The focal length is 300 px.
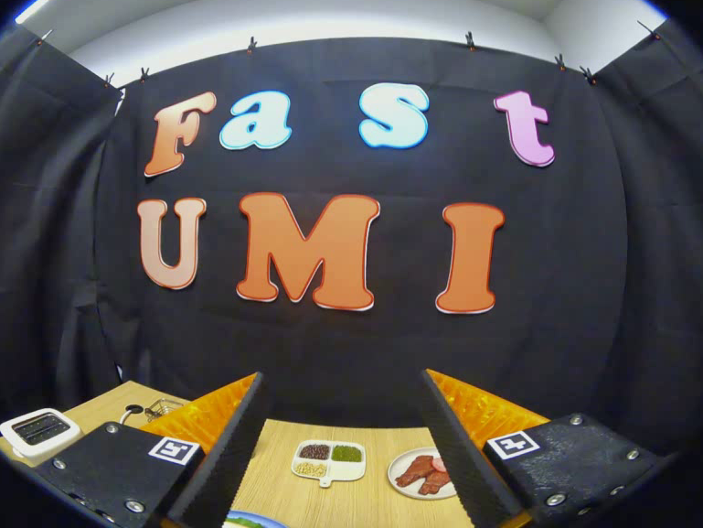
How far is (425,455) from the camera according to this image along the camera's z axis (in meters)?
0.538

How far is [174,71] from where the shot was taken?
0.828 metres

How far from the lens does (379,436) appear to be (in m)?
0.655

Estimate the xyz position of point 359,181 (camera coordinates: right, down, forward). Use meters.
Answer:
(0.022, -0.239, 0.734)

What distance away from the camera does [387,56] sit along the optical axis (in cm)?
72.0

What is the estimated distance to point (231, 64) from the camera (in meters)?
0.792

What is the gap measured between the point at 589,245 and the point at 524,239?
0.230m

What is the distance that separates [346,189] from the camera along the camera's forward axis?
29.10 inches

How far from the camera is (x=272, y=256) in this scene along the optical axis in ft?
2.512

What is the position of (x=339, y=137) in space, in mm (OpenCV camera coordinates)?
(-30, -388, 740)

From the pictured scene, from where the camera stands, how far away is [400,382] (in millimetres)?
734

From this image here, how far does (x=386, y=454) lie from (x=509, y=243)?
66.7 cm

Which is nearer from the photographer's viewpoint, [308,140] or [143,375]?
[308,140]

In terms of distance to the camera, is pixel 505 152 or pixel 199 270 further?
pixel 199 270

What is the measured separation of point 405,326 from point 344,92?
0.762 metres

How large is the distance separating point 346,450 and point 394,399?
22.1 centimetres

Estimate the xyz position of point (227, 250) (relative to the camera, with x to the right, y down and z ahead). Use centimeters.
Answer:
(-34.8, -4.2, 79.1)

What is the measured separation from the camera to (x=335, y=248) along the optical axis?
2.432ft

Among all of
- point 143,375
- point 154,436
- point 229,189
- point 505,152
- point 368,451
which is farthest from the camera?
point 143,375

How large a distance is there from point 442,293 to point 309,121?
0.642m

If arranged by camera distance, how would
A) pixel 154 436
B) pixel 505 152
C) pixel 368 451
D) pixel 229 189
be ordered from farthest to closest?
pixel 229 189 > pixel 505 152 > pixel 368 451 > pixel 154 436

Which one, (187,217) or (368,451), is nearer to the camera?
(368,451)

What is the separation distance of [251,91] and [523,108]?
33.60 inches
